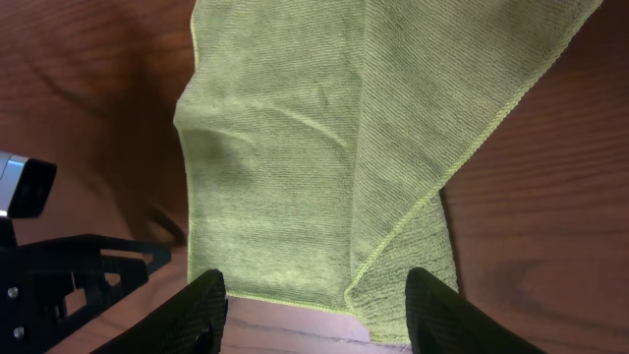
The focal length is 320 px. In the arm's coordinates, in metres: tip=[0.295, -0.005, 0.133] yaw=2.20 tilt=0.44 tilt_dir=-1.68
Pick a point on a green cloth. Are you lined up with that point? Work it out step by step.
Green cloth: at (350, 93)
Spot straight below the gripper: (374, 205)
Error right in the picture ≈ -0.021 m
Error up in the picture ≈ 0.073 m
Picture right, in the arm's axes = (cos(yaw), sin(yaw)) = (cos(2.20), sin(2.20)) = (-0.589, 0.808)
Picture up, in the arm's axes = (-sin(yaw), cos(yaw)) = (-0.808, -0.589)
Move = error right × picture right + error up × picture up = -0.021 × (-0.589, 0.808) + 0.073 × (-0.808, -0.589) = (-0.047, -0.060) m
New position = tip + move = (0.295, -0.005) + (-0.047, -0.060) = (0.248, -0.065) m
Length of the move = √((-0.047)² + (-0.060)²) = 0.076 m
Lined up (within 0.02 m)? 0.076 ≥ 0.02, so no
